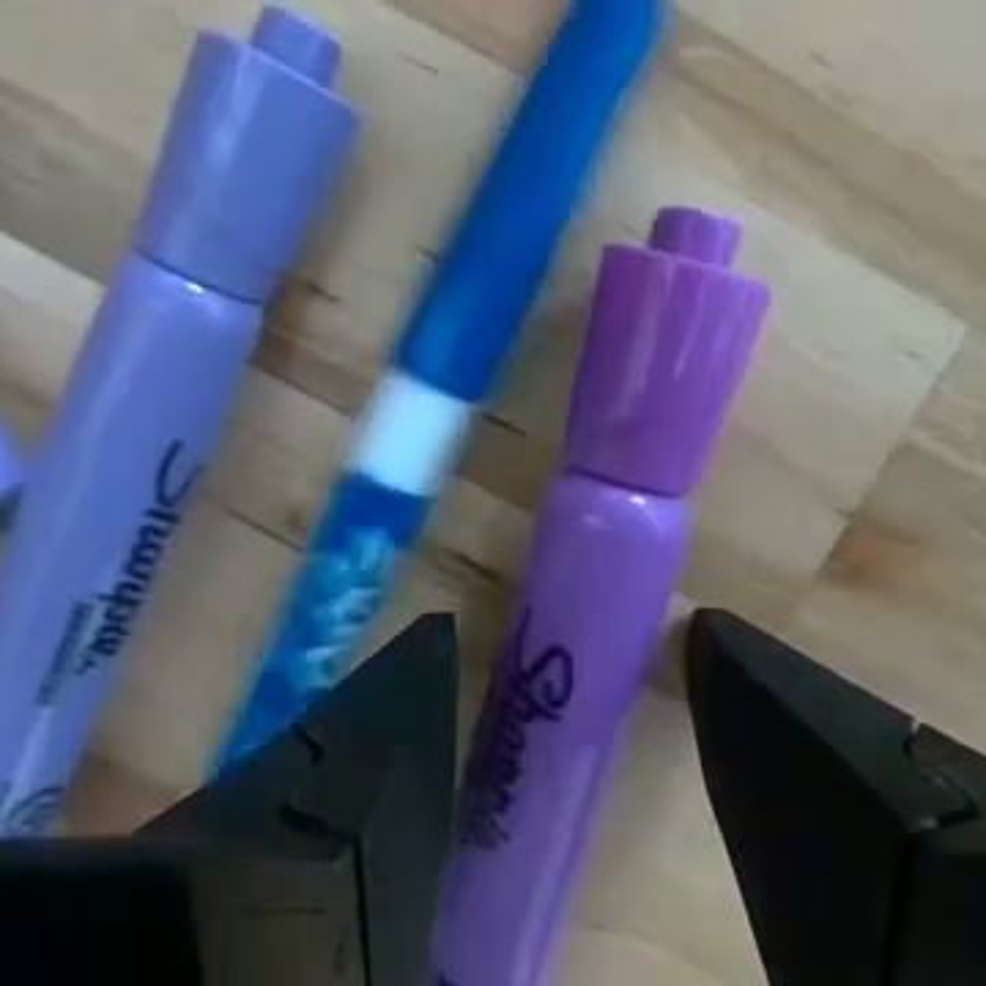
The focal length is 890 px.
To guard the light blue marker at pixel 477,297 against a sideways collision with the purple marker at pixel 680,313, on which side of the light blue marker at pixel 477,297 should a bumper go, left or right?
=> right
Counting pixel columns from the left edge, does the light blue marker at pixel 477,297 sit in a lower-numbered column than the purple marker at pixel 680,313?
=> yes
